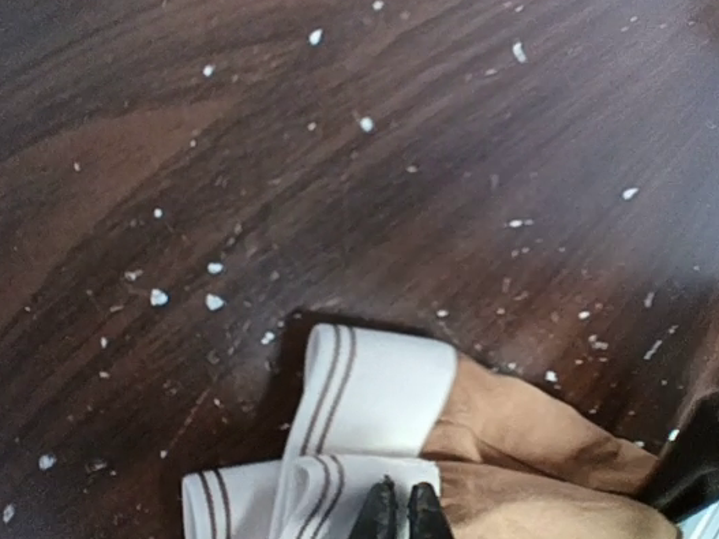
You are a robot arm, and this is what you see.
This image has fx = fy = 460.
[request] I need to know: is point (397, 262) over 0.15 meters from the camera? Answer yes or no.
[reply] No.
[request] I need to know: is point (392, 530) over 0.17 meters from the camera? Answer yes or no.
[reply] No.
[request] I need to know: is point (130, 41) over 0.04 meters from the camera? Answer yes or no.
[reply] Yes.
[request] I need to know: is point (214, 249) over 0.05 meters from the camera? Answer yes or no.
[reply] Yes.
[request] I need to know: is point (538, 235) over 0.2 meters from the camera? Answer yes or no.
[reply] No.
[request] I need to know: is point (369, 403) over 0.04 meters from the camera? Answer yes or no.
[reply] Yes.
